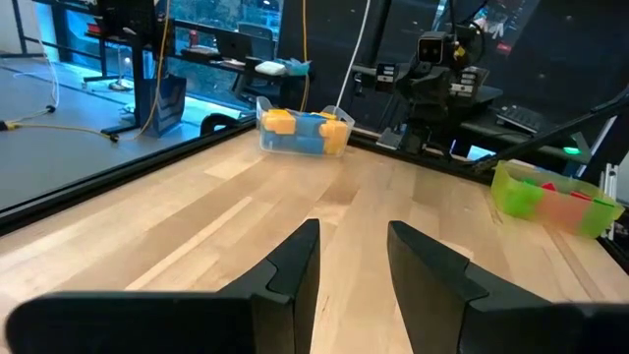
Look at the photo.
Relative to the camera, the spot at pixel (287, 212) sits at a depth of 45.2cm.
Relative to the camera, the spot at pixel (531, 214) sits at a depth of 57.4cm.
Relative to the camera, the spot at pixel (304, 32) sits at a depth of 305.3cm.
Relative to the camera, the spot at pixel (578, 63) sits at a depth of 265.6cm.
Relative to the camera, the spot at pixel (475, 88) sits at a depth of 52.1cm.
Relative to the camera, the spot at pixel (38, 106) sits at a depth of 281.4cm.
